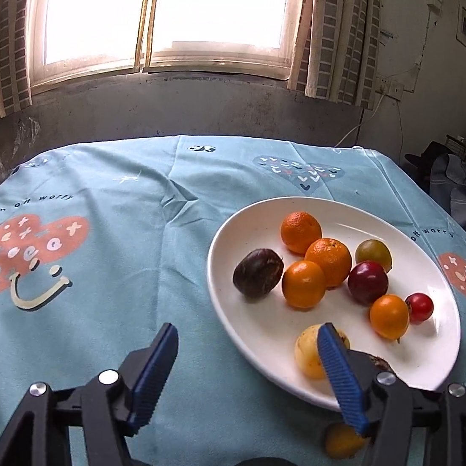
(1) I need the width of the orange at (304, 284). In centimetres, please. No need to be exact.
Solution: Around 4 centimetres across.
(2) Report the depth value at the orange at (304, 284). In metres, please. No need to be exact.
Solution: It's roughly 0.20 metres from the lens.
